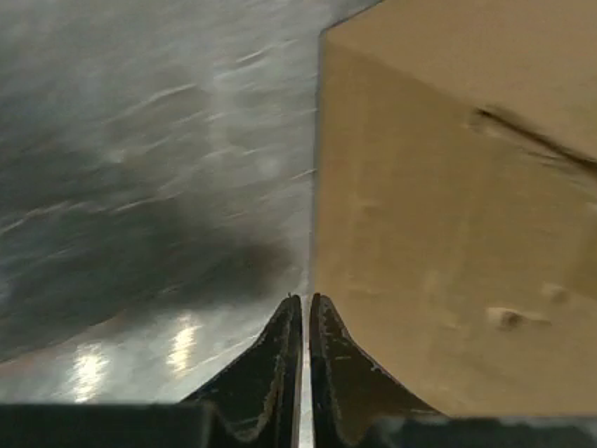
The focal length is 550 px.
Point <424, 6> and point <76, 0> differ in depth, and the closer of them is point <76, 0>.
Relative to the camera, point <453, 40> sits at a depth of 10.8 cm.
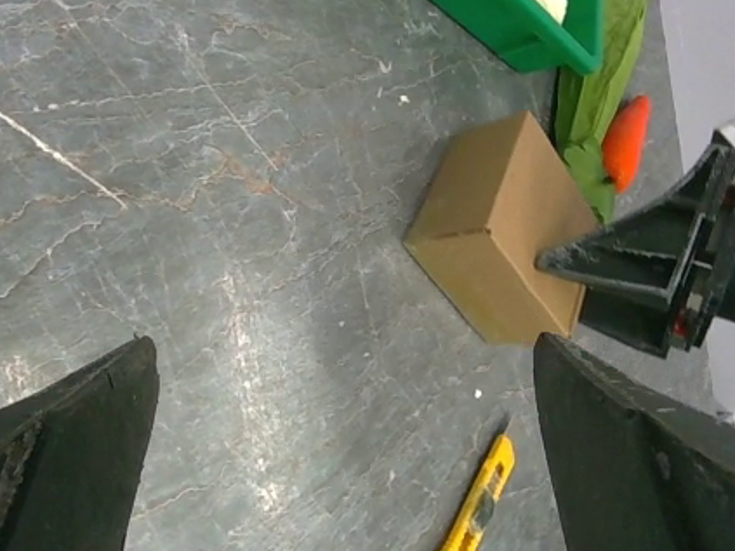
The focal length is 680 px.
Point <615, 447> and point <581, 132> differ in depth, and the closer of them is point <615, 447>.
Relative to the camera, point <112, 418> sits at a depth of 11.9 cm.
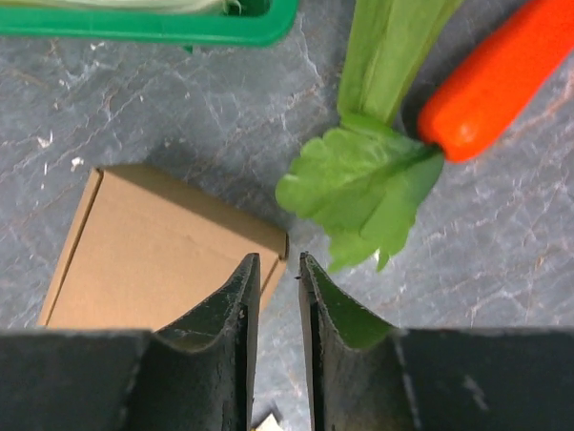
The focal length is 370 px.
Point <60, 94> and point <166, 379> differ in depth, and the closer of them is point <166, 379>.
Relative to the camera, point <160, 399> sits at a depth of 4.0 cm.
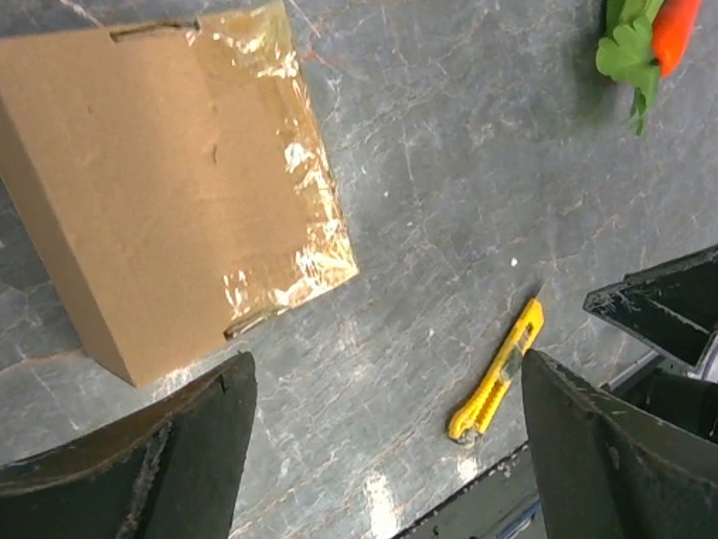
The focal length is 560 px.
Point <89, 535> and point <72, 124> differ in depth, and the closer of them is point <89, 535>.
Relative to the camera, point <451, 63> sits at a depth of 35.9 cm.
